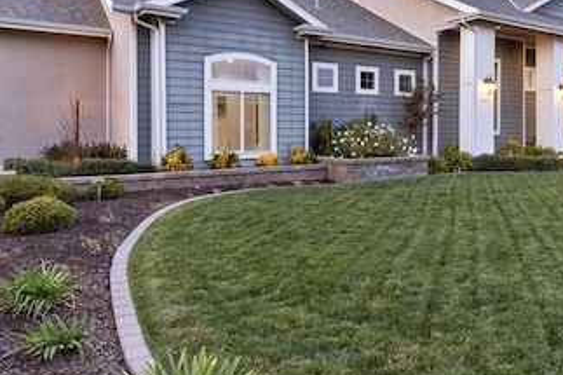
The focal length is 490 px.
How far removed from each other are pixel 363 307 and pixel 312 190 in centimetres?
569

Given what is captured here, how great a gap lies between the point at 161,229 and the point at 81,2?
8.69 meters

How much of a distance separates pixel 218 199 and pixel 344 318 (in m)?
5.36

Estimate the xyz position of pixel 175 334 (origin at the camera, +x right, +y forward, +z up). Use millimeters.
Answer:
(-691, 3862, -1000)

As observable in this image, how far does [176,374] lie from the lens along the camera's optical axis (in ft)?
8.03

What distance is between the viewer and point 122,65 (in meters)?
11.5

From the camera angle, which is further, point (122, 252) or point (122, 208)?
point (122, 208)

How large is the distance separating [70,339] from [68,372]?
29 centimetres

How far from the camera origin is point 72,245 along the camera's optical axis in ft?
21.3

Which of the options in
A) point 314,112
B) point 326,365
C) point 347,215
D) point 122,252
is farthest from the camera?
point 314,112

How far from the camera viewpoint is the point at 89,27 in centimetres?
1218

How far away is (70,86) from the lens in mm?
12690

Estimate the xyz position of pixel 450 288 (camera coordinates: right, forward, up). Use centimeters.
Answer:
(148, 423, -88)

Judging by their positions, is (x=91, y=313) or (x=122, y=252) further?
(x=122, y=252)

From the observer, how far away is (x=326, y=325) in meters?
3.79

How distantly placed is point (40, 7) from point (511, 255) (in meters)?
12.0

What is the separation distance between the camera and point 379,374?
3.04m

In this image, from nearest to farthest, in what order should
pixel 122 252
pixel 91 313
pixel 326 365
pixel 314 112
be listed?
1. pixel 326 365
2. pixel 91 313
3. pixel 122 252
4. pixel 314 112

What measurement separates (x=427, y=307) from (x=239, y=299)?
1571 mm

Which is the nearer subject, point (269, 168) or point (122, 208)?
point (122, 208)

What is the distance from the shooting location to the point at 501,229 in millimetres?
6160

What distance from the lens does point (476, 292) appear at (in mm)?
4105

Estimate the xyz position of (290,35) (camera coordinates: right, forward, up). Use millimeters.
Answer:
(241, 11898, 3693)
